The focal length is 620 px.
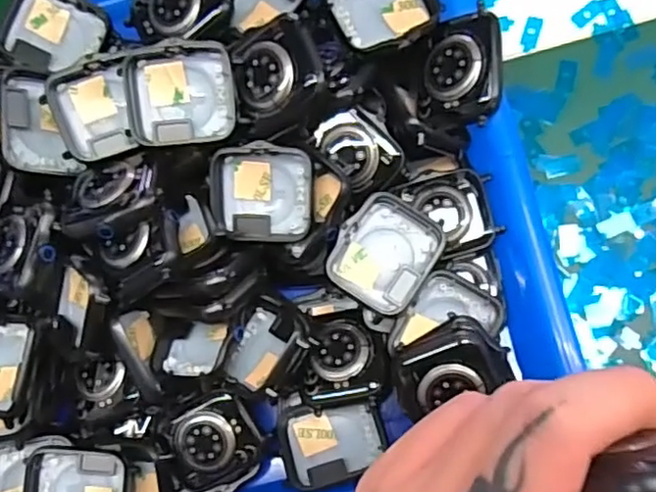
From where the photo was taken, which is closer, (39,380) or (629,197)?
(39,380)

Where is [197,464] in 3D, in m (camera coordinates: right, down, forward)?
(-0.054, 0.091, 0.249)

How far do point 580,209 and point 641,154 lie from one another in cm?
3.6

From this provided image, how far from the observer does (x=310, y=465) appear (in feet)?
0.82

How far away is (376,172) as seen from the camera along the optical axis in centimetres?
26.8

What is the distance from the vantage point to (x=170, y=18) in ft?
0.92

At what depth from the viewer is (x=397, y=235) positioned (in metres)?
0.26

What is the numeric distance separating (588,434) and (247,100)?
18.5 cm

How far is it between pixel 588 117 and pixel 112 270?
8.58 inches

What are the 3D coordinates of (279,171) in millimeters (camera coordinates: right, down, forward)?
(-19, -29, 263)

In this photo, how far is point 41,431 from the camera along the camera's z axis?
0.834ft

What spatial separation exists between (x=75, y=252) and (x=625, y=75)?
0.25 m

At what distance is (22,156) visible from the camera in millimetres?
269

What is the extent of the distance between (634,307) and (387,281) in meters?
0.11

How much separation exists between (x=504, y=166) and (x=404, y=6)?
0.08m

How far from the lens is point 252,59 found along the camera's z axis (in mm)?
257

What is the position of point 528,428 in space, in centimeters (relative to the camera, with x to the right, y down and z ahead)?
(4.3, 4.0, 12.9)

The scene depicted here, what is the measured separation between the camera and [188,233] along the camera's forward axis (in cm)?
26.2

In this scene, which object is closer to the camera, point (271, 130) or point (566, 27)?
point (271, 130)

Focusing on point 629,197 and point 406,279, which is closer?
point 406,279

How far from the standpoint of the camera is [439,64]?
0.27 metres
